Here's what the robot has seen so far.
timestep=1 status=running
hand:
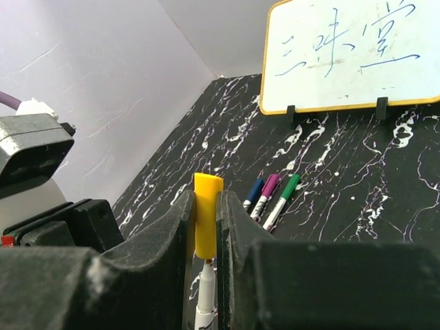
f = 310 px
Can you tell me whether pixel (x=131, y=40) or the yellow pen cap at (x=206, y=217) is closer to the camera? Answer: yellow pen cap at (x=206, y=217)
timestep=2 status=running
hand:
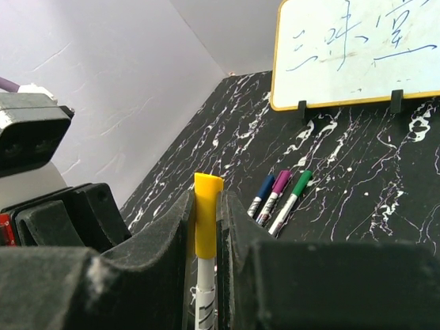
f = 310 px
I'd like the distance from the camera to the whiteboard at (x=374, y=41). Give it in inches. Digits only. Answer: 17.1
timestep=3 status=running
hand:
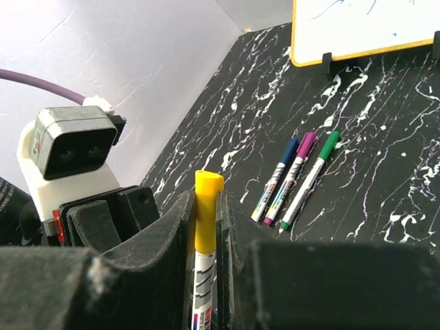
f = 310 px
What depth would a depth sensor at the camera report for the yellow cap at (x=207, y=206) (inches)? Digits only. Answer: 5.6
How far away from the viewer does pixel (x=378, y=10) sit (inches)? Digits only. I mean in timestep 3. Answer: 15.6
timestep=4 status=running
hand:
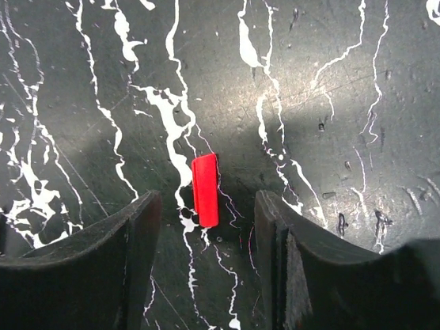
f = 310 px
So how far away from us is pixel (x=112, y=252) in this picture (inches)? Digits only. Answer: 3.1
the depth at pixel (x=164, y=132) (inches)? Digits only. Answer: 7.3
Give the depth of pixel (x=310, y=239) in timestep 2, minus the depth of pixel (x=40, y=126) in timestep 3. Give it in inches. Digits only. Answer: 7.6
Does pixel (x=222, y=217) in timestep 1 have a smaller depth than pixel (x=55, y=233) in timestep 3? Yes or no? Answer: Yes.
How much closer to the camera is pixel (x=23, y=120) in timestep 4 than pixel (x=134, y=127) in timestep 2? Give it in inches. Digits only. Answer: 22.8
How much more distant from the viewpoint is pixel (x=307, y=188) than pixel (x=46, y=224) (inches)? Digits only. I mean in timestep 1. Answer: 10.5
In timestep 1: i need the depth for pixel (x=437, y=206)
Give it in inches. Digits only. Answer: 12.5
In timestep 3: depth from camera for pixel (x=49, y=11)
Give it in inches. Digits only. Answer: 24.0
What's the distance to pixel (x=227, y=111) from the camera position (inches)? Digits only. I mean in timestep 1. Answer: 28.3
